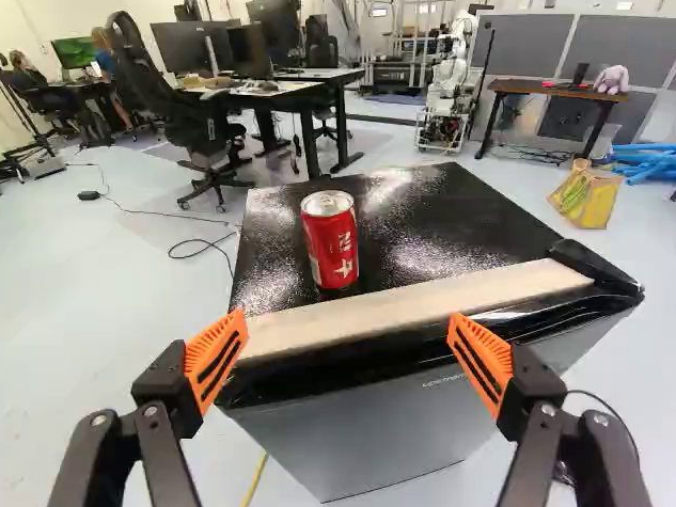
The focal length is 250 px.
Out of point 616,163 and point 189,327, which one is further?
point 616,163

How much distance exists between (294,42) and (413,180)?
209.5 cm

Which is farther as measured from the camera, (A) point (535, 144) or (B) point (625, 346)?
(A) point (535, 144)

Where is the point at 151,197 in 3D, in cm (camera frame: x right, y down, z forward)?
(-167.9, -49.8, 237.2)

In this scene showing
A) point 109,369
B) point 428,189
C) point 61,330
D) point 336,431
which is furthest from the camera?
point 61,330

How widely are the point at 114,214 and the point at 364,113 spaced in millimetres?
3818

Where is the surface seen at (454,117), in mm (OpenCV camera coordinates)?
(1208, -1403, 2642)

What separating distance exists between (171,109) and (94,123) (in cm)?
338.9

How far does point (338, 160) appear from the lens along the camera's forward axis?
276.9 cm

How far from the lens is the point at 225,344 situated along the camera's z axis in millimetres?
150

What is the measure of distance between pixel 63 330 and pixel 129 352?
1.494ft

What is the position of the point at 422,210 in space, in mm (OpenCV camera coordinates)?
(146, -73, 439)

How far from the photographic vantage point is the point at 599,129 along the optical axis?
7.230ft

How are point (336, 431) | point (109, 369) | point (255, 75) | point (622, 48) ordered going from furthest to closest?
point (622, 48)
point (255, 75)
point (109, 369)
point (336, 431)

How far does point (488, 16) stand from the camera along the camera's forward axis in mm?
2416

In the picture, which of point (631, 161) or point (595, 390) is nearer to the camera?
point (595, 390)

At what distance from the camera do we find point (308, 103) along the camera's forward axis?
64.62 inches

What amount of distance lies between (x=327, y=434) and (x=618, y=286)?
40.0 centimetres

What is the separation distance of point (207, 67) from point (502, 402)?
2975 millimetres

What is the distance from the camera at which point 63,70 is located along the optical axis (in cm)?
384.9

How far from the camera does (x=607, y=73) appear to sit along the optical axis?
1.979m

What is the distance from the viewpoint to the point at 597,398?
0.873 m

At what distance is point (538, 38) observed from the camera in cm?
239.6
